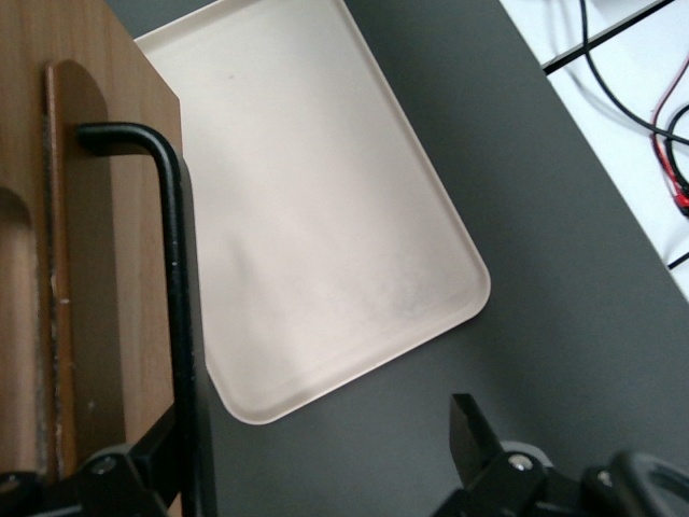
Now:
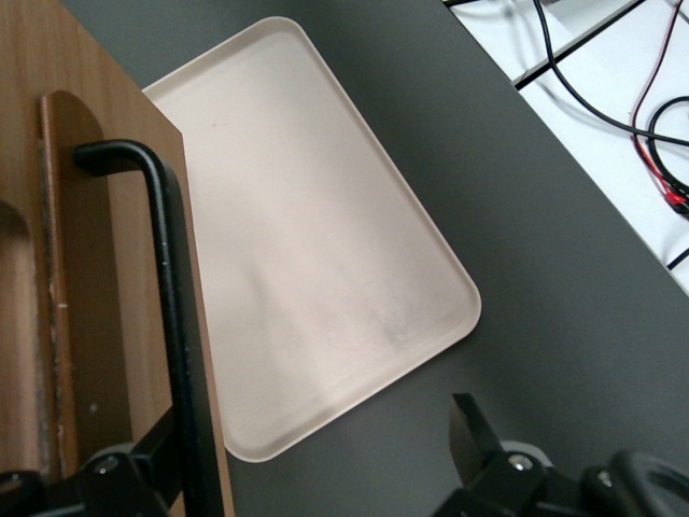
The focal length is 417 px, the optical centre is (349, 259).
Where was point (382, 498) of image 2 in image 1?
[377, 465]
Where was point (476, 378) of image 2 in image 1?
[477, 358]
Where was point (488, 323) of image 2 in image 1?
[495, 307]
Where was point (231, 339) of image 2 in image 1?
[238, 302]
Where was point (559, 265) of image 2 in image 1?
[568, 256]
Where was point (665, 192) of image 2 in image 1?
[676, 194]
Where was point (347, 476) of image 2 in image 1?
[344, 443]
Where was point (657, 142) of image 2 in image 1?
[674, 143]
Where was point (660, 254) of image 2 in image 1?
[663, 255]
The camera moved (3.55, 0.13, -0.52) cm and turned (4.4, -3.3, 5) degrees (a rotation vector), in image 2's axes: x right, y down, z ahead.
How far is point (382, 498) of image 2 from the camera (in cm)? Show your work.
Match in image 1: (377, 465)
Lens distortion: small
Without the rotation = (377, 465) rotated by (-4.4, 3.3, -5) degrees = (423, 504)
Parallax in x = 423 - 382 = 41 px
Pixels from centre = 423 - 349 = 74 px
Depth = (focal length * move right - pixels from centre * move ahead) / parallax = (417 * 3.55 - 74 * (-0.52)) / 41 = (1480.35 - (-38.48)) / 41 = 1518.83 / 41 = 37.0 cm
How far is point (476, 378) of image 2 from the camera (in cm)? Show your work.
Match in image 1: (477, 358)
Lens distortion: small
Without the rotation = (477, 358) rotated by (-4.4, 3.3, -5) degrees = (517, 382)
Parallax in x = 517 - 476 = 41 px
Pixels from centre = 517 - 349 = 168 px
Depth = (focal length * move right - pixels from centre * move ahead) / parallax = (417 * 3.55 - 168 * (-0.52)) / 41 = (1480.35 - (-87.36)) / 41 = 1567.71 / 41 = 38.2 cm
